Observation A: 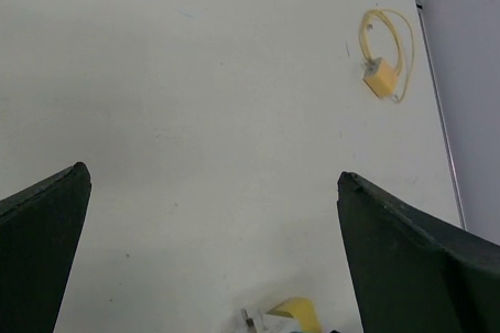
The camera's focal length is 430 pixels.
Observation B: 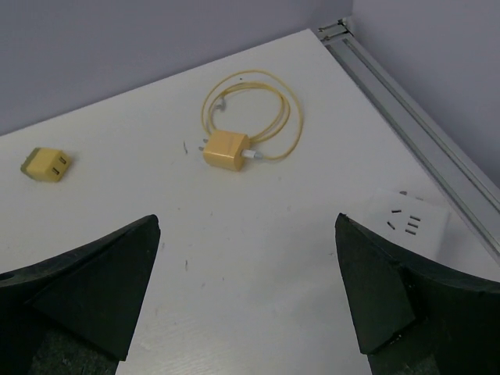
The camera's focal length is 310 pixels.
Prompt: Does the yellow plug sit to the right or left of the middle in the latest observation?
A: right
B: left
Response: B

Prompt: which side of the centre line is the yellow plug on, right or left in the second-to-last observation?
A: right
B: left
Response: A

